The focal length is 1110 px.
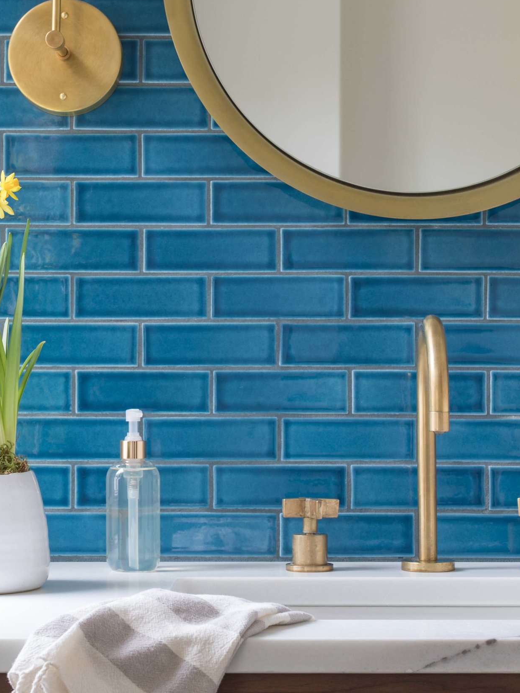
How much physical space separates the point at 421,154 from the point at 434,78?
109mm

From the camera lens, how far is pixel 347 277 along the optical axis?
5.22 ft

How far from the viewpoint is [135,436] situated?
4.70 ft

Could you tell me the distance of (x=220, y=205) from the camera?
1.58 meters

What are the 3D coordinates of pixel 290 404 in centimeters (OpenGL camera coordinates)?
(4, -8, -158)

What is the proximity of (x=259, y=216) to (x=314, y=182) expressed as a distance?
0.30 ft

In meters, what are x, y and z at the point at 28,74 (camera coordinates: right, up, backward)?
(-0.33, 0.38, -1.54)

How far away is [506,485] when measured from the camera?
62.7 inches

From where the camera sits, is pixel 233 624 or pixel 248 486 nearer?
pixel 233 624

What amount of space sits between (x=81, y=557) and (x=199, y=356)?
1.09 ft

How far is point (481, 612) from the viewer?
147 cm

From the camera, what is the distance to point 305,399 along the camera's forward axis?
1.58m

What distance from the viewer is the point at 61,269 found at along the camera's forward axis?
5.16ft

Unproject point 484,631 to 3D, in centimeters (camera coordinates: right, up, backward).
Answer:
(21, -27, -108)

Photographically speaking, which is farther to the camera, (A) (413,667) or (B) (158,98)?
(B) (158,98)

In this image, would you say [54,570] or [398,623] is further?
[54,570]

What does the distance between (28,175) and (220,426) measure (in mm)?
454

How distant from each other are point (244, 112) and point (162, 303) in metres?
0.29

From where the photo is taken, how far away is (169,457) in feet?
5.17

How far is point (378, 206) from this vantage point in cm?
157

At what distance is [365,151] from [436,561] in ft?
1.87
